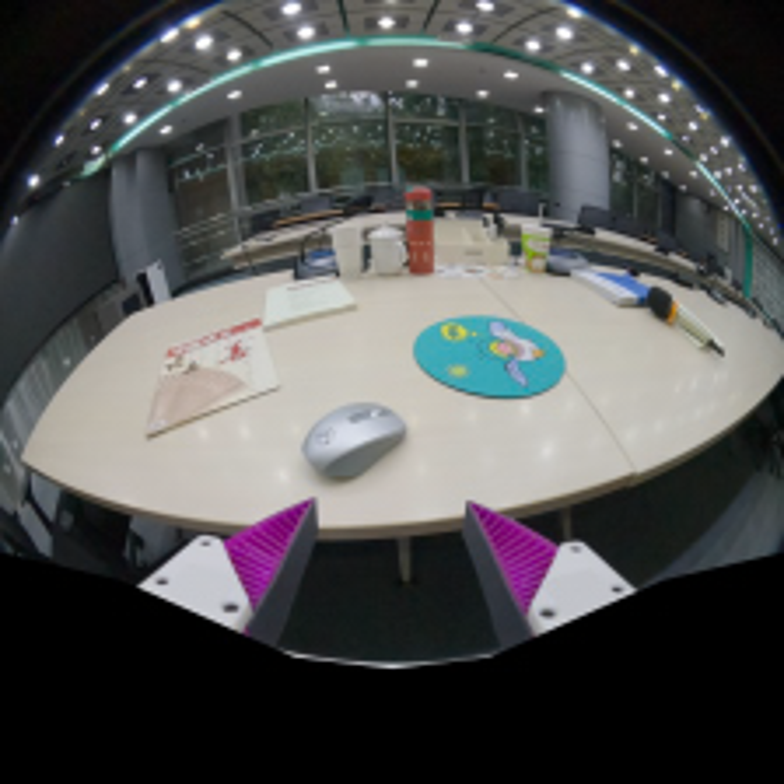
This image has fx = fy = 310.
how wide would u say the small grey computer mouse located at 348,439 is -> 61 millimeters
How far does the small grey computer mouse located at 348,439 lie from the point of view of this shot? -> 258 millimeters
